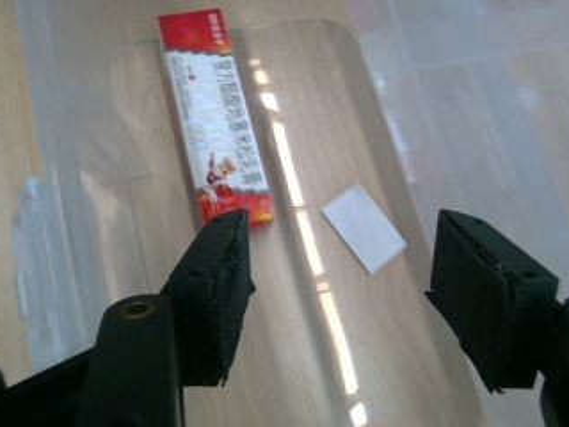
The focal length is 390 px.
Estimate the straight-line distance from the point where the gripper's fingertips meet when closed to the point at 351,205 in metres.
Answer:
0.141

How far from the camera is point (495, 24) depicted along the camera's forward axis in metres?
0.302

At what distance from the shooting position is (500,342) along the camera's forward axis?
71 millimetres

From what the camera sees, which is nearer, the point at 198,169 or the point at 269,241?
the point at 198,169

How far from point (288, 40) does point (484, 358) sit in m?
0.254

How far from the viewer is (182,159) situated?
24.4cm

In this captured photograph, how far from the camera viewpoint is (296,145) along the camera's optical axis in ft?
0.840

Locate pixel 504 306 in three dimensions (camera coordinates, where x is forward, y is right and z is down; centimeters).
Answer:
(7.0, 4.1, 1.8)

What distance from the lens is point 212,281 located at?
2.92 inches

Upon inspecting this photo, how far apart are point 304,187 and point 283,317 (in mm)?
82

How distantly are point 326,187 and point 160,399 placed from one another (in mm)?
209

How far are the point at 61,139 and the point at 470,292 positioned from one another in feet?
0.796

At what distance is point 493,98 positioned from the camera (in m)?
0.284

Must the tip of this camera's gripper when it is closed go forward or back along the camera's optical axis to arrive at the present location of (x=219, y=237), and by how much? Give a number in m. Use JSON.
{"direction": "back", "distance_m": 0.023}

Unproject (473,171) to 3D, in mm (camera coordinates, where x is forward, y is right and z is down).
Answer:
(268, 136, -30)

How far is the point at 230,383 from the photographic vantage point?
21.9 centimetres

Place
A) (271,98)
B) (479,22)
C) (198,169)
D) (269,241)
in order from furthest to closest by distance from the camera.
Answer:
(479,22)
(271,98)
(269,241)
(198,169)

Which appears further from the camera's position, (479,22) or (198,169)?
(479,22)

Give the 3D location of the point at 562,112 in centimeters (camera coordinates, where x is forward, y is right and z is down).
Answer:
(28.9, 22.0, -7.9)

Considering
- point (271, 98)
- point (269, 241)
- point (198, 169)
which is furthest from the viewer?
point (271, 98)

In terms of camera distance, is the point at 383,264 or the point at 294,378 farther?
the point at 383,264

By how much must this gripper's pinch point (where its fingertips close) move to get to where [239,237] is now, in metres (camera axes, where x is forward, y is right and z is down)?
(-0.020, -0.026, -0.003)

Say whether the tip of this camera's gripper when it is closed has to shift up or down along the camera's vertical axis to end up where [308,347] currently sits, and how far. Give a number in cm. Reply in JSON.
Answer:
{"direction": "down", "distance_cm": 7.1}

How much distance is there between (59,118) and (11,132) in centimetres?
2.7

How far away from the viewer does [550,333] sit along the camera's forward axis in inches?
2.66

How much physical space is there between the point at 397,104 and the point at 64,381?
26.2 cm

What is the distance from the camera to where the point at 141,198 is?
236 millimetres
